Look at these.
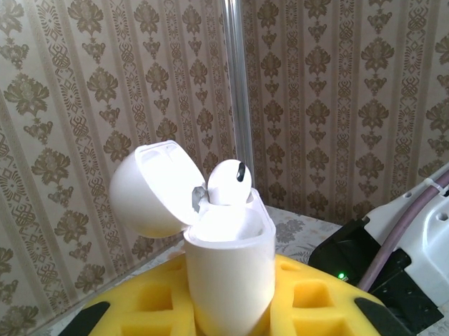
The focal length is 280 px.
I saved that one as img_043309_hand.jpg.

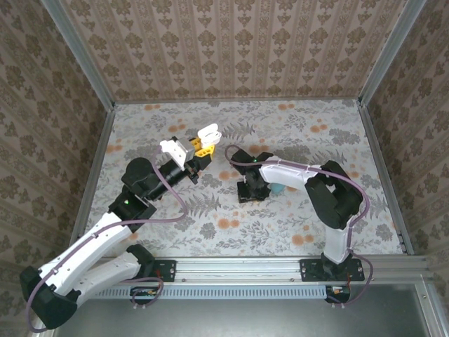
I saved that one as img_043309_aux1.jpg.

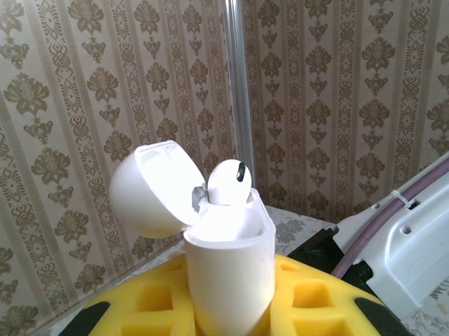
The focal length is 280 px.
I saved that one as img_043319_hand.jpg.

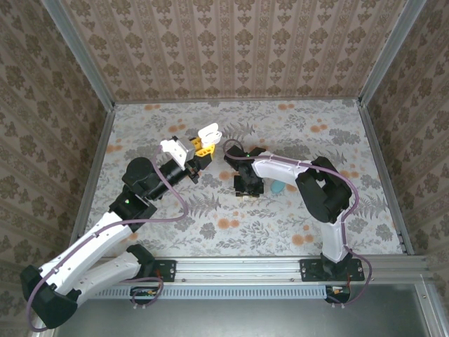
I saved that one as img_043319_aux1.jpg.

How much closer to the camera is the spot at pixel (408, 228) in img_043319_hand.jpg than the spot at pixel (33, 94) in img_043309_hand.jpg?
31.8 centimetres
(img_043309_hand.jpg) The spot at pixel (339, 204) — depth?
About 80.8 centimetres
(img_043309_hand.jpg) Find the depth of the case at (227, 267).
About 5.7 centimetres
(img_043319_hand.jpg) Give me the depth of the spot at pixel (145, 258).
About 73.9 centimetres
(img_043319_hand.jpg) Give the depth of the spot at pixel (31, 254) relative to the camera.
About 53.6 centimetres
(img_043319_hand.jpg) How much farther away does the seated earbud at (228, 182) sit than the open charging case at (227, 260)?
About 3.0 centimetres
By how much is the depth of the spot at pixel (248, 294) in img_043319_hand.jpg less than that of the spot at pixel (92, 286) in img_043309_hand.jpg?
58.1 centimetres
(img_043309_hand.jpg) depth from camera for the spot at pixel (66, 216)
About 57.7 centimetres
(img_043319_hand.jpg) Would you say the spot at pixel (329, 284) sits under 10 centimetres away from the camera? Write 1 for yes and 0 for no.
1
